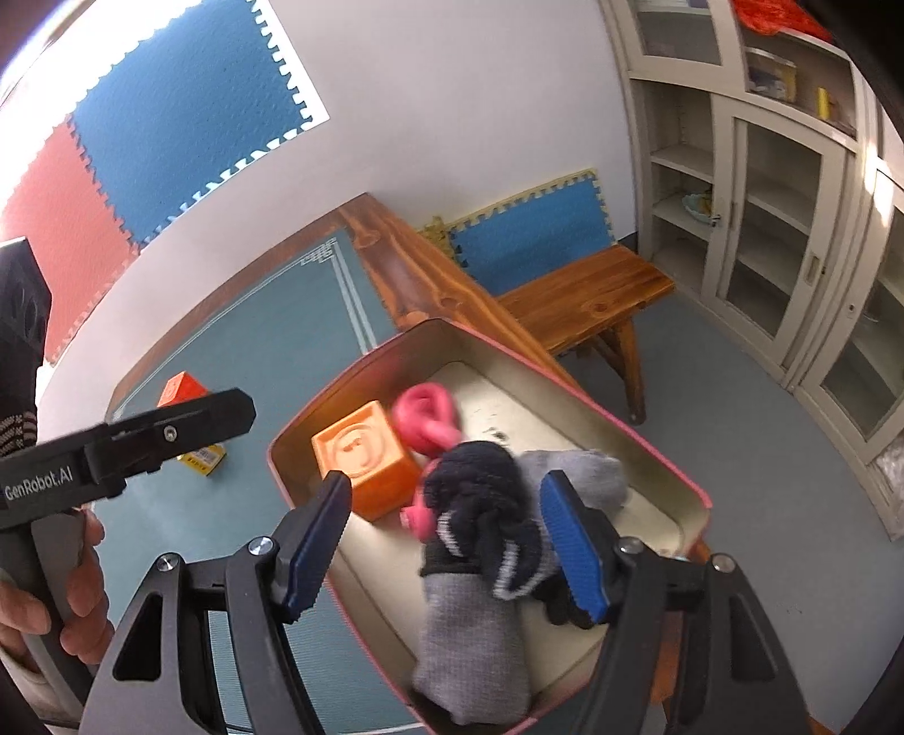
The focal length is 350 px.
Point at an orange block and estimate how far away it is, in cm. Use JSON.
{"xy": [362, 445], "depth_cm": 21.9}
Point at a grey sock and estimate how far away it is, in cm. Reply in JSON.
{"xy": [472, 667], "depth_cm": 12.3}
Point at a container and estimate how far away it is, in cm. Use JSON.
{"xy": [507, 399], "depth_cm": 27.1}
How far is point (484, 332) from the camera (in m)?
0.330
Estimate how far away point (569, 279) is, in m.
0.785
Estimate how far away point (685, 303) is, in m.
1.152
